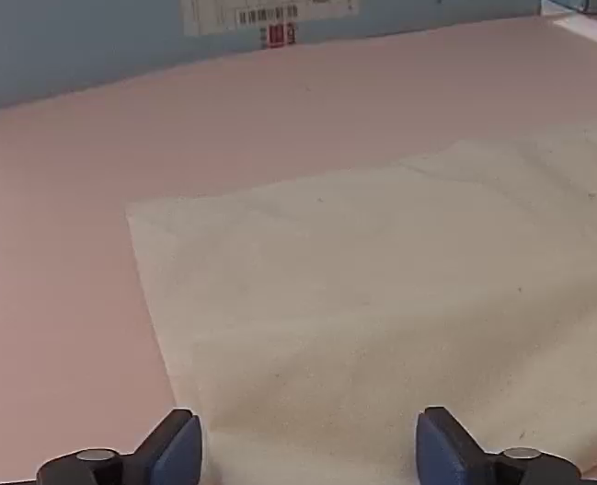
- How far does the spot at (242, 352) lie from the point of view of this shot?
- 19.5 centimeters.
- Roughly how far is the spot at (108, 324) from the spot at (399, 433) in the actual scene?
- roughly 11.3 centimeters
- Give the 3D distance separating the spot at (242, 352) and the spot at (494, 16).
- 43.3 centimeters or so.
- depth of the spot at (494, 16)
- 52.6 centimeters or so.
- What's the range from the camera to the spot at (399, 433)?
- About 16.0 centimeters.
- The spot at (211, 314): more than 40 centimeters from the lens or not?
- No.
